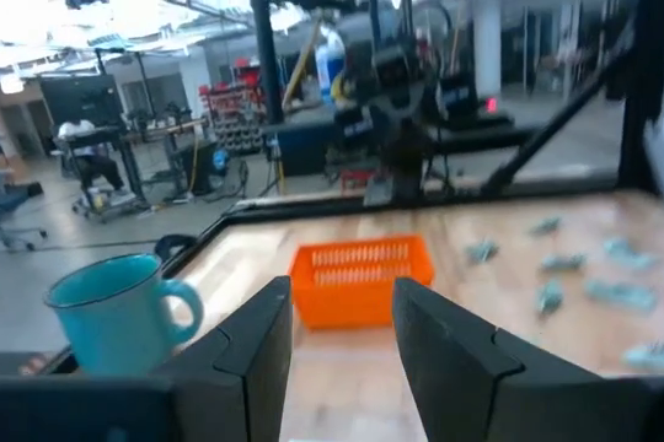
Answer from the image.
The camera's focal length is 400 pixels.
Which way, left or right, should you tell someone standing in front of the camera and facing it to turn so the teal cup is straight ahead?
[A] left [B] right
[B] right

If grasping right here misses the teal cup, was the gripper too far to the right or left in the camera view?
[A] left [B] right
[B] right

